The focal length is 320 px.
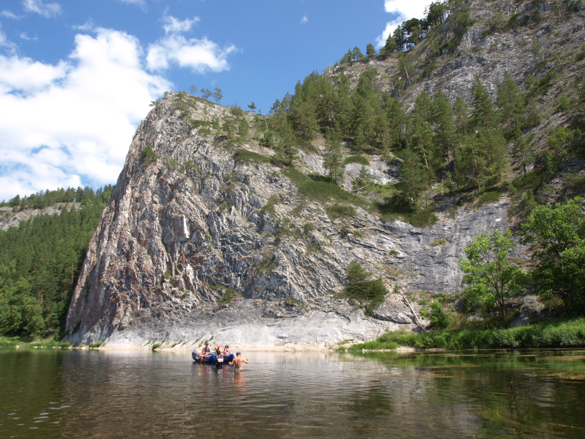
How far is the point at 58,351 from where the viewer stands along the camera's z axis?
51.1 metres

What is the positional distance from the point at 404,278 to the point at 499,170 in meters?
27.0

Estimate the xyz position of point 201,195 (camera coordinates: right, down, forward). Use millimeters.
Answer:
(-17308, -4643, 61406)

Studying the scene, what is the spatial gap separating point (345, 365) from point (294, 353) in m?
15.6

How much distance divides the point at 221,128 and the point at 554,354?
229 ft

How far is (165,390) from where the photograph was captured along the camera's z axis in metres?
16.5

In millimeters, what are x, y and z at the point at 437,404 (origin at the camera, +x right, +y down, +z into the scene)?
(5135, 6535, 11438)

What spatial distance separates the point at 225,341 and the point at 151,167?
132 feet

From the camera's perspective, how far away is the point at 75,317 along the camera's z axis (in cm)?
6575

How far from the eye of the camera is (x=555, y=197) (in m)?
46.1

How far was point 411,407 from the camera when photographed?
11.2 metres

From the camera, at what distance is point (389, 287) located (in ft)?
156

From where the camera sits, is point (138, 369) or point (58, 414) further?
point (138, 369)

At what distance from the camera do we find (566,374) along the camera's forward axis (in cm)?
1480

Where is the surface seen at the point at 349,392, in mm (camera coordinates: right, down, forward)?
(2561, 7749, 14492)

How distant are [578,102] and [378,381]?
6926 cm

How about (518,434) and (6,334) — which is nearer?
(518,434)

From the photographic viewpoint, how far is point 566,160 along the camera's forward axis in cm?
4941

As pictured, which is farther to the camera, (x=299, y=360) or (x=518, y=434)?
(x=299, y=360)

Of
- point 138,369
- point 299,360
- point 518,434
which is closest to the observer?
point 518,434

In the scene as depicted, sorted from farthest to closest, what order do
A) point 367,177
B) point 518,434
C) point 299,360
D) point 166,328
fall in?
1. point 367,177
2. point 166,328
3. point 299,360
4. point 518,434

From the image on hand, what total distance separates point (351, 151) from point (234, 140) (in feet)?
95.2

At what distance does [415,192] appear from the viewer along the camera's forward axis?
198 feet
